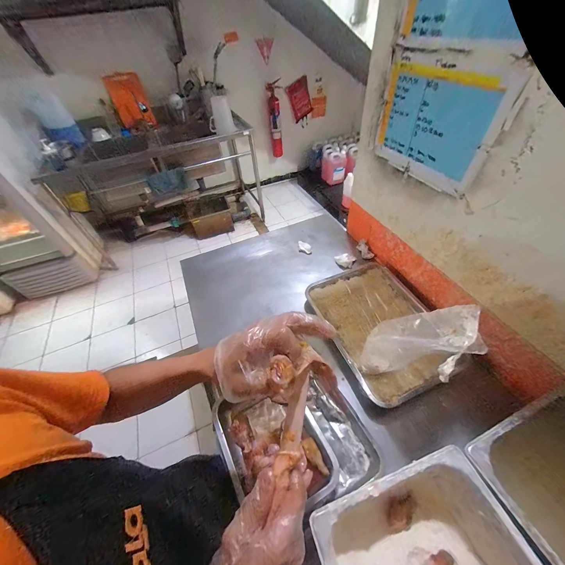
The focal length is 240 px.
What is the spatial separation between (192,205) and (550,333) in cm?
278.8

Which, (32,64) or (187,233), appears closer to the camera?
(32,64)

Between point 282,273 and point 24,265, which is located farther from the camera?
point 24,265

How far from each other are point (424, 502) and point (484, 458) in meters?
0.139

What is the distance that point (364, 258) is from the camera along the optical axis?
87.3 centimetres

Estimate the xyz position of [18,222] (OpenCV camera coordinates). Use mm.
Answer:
(-1855, -422, 1700)

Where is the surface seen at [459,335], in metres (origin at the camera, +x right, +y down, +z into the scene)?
(0.304, 0.092, 0.415)

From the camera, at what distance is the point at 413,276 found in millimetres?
723

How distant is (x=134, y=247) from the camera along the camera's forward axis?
2363 mm

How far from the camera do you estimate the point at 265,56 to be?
6.502ft

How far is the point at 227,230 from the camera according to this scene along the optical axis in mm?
2535

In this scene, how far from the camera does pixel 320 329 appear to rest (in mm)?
293

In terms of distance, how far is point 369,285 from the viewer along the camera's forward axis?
0.754 meters

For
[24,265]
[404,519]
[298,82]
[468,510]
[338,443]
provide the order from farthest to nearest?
[298,82]
[24,265]
[338,443]
[404,519]
[468,510]

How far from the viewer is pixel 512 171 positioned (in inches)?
16.38

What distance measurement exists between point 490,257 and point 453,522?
1.605 feet

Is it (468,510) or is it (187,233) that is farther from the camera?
(187,233)

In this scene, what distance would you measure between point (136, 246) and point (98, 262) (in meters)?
0.359

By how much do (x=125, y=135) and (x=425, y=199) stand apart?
2.367 metres

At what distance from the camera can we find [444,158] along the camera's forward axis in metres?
0.516

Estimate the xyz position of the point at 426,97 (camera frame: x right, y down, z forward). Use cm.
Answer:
(29.9, -38.4, 50.0)

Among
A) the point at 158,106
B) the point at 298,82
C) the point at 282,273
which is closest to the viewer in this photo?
the point at 282,273

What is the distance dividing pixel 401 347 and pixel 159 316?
183.2 cm
